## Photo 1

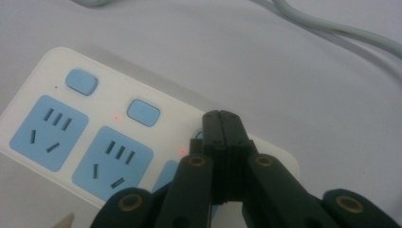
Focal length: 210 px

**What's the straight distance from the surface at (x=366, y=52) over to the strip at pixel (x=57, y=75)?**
They're about 21.6 cm apart.

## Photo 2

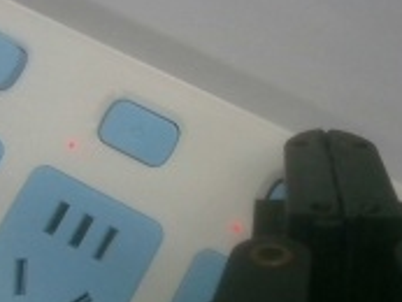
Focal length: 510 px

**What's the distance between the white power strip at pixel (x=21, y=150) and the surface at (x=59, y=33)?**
Estimated: 2.9 cm.

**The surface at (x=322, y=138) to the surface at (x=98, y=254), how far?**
5.4 cm or so.

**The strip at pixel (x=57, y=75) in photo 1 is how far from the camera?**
It's about 12.3 cm away.

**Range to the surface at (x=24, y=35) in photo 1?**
The depth is 16.2 cm.

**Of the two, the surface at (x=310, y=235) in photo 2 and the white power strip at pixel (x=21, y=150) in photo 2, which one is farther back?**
The white power strip at pixel (x=21, y=150) in photo 2 is further away.

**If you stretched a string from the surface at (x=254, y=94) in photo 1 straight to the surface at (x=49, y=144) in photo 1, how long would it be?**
Looks like 13.2 cm.

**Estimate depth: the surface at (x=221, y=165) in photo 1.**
7.9 cm.

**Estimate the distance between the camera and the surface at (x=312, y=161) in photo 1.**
Approximately 13.9 cm.

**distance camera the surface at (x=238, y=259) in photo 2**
That's 7.1 cm.

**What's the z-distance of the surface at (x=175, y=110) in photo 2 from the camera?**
I'd estimate 11.9 cm.

